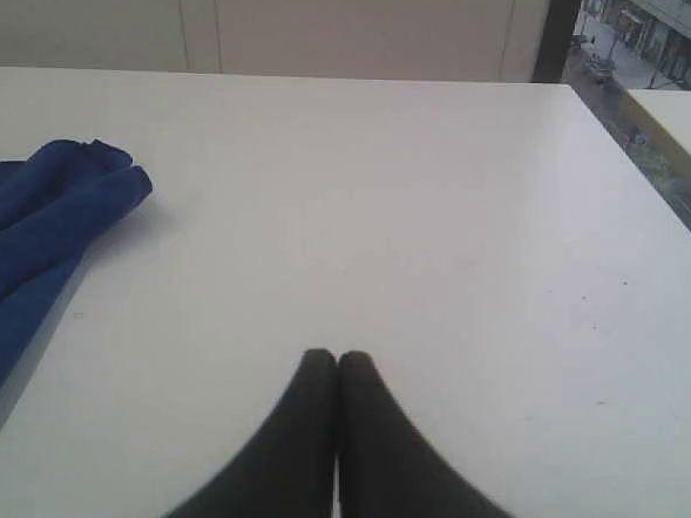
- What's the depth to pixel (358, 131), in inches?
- approx. 23.1 in
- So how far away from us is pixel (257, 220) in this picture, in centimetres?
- approx. 45.0 cm
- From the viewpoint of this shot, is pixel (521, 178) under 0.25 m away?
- no
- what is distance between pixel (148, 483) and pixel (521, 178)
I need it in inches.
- approx. 15.4 in
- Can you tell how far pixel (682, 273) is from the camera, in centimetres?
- approx. 41.6 cm
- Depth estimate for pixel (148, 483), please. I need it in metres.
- approx. 0.273 m
